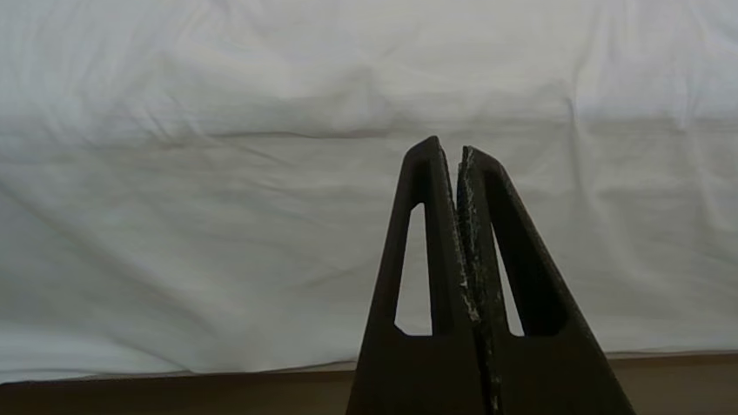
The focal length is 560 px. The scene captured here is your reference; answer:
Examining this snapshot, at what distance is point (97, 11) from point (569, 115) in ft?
1.036

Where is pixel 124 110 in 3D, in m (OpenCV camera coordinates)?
(-0.147, -0.060, 0.351)

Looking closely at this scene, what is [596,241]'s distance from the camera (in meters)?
0.372

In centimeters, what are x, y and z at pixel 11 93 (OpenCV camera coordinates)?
(-21.8, -7.0, 35.8)

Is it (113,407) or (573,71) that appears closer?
(573,71)

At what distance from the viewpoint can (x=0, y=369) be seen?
48.8 cm

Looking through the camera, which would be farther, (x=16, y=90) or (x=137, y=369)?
(x=137, y=369)

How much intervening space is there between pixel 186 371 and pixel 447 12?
343mm

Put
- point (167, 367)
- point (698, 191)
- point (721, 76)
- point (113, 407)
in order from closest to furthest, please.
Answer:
point (721, 76) < point (698, 191) < point (167, 367) < point (113, 407)

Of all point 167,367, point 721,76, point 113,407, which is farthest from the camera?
point 113,407

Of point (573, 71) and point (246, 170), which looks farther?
point (246, 170)

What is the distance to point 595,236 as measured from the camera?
369 millimetres

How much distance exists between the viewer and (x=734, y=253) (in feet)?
1.232

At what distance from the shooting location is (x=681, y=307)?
408mm

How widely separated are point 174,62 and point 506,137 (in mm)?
208

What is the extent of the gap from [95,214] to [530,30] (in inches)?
12.09

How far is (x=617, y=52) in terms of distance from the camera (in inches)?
13.01

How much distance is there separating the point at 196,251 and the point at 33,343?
0.652 feet

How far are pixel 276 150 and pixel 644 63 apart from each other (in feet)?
0.766

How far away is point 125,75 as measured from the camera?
35.4 cm

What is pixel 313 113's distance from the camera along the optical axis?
1.116 feet

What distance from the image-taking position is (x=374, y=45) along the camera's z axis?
0.343 metres

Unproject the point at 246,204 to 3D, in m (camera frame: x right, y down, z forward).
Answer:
(-0.080, -0.003, 0.378)
